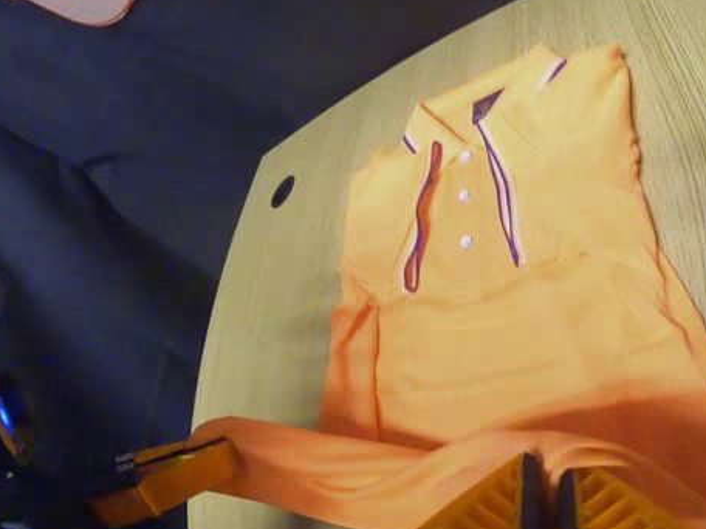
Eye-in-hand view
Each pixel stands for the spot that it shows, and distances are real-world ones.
Question: For the log: distance between pixel (678, 290) and pixel (508, 209)?
Answer: 5.8 inches

Question: how far is pixel (256, 339) from pixel (480, 348) in real life
Answer: 12.4 inches

Question: How far from the camera would you say pixel (592, 413) is?
Answer: 8.3 inches

